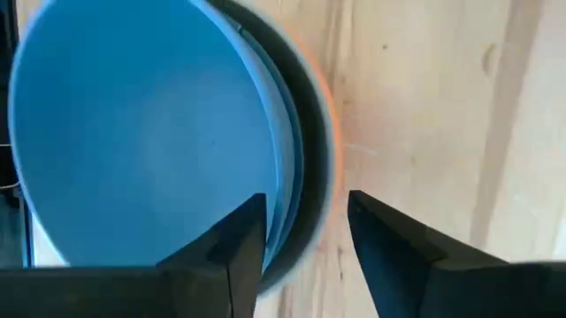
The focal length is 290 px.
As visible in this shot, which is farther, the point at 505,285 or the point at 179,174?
the point at 179,174

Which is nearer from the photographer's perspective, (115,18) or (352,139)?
(115,18)

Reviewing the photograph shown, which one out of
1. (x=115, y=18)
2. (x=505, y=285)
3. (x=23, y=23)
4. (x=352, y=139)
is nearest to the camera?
(x=505, y=285)

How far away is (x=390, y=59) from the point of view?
0.184 meters

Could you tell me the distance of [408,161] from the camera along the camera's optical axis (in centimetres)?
18.8

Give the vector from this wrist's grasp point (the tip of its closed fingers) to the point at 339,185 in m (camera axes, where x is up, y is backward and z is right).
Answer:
(0.000, -0.095, 0.030)

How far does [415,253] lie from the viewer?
0.208 ft

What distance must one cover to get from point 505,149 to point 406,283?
5.96 inches

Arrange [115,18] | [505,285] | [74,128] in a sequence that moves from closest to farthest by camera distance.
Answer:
1. [505,285]
2. [115,18]
3. [74,128]

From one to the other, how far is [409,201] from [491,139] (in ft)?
0.200

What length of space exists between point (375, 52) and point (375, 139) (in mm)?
56

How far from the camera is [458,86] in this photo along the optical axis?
174 millimetres

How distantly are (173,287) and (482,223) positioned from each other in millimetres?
203

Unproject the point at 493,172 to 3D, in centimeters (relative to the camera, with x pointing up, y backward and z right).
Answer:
(-0.8, -17.4, 13.0)

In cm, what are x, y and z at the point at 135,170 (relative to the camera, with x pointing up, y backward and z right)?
(-0.7, -18.1, -9.3)

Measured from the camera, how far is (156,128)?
0.598 ft

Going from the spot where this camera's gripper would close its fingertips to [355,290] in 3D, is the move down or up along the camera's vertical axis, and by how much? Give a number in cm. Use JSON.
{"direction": "down", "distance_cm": 7.8}

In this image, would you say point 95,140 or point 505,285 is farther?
point 95,140

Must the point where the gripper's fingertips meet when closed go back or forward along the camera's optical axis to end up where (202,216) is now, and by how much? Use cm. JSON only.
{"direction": "forward", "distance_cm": 7.4}

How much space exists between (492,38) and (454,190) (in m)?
0.093

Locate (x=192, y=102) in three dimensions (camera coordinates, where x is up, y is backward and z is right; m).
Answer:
(0.035, -0.178, -0.056)

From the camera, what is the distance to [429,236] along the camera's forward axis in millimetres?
70

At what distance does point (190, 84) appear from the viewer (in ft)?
0.566

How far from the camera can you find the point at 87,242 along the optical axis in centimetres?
15.9

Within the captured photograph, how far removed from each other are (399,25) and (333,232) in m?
0.146

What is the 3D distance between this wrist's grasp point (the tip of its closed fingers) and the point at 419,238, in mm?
47

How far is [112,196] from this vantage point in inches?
6.84
